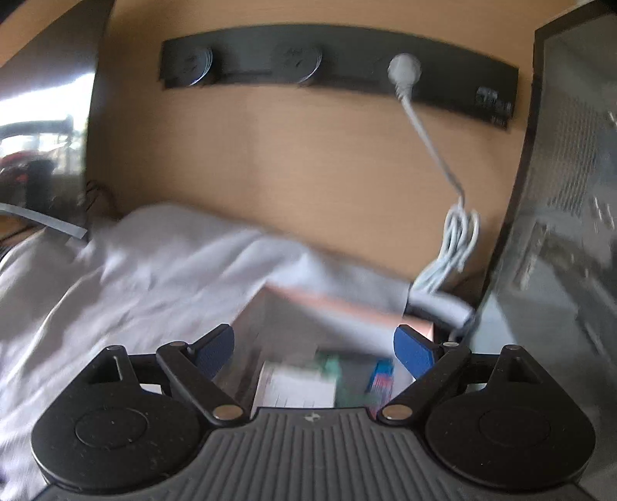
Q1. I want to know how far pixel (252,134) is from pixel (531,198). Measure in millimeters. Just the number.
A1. 347

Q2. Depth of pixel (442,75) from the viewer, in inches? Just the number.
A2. 10.0

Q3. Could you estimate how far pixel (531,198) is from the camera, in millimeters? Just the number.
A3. 217

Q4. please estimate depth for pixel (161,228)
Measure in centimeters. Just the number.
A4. 38.0

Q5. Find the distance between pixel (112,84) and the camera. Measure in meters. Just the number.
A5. 0.372

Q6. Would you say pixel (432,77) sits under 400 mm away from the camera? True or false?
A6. True

